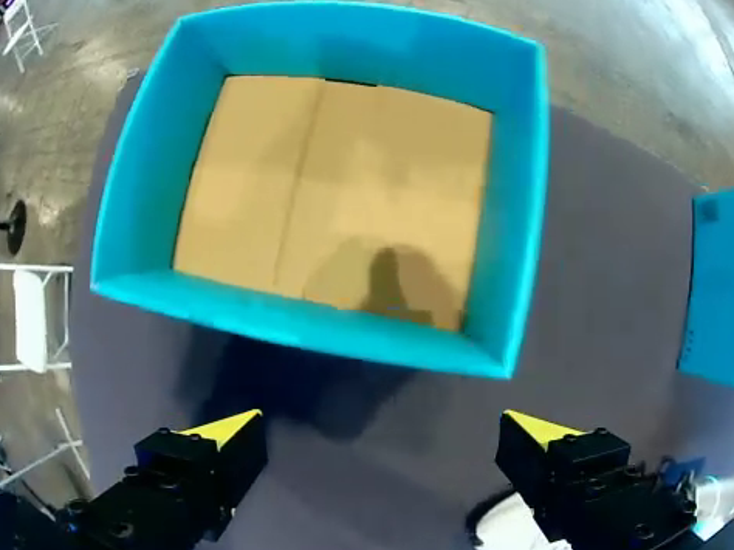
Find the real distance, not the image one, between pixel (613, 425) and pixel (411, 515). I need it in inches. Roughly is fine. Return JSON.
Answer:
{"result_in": 13}
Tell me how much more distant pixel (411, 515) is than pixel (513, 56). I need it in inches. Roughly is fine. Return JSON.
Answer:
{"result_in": 4}
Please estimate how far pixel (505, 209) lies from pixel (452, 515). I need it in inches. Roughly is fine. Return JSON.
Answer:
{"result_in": 16}
